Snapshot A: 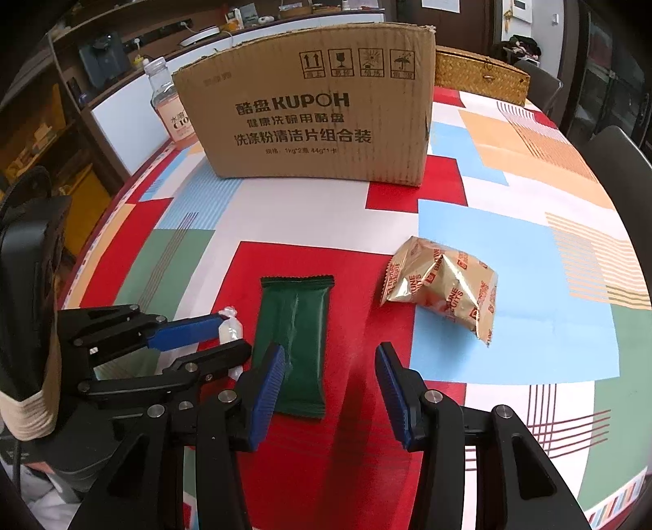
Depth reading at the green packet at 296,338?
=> About 15.0 cm
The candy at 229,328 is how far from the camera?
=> About 16.0 cm
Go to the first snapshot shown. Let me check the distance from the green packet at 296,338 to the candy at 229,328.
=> About 4.9 cm
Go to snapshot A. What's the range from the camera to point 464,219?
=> About 19.3 cm
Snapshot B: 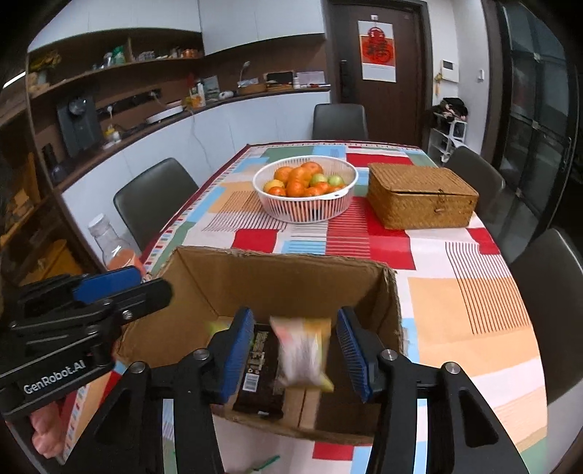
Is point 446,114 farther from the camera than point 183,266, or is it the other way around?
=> Point 446,114
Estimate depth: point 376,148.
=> About 85.8 cm
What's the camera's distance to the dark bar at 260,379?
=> About 23.7 cm
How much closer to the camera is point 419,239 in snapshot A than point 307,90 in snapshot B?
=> 127.6 cm
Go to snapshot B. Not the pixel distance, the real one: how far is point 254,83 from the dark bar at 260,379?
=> About 219.9 cm
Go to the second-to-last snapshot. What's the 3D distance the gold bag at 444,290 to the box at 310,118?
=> About 16.6 cm
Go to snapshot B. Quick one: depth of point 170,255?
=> About 22.7 cm
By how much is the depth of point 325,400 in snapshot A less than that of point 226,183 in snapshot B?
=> 56.7 cm
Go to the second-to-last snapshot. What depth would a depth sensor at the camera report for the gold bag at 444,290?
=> About 12.6 cm
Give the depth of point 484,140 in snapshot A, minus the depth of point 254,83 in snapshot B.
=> -135.2 cm
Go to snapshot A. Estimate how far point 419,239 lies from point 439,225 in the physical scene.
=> About 4.5 cm
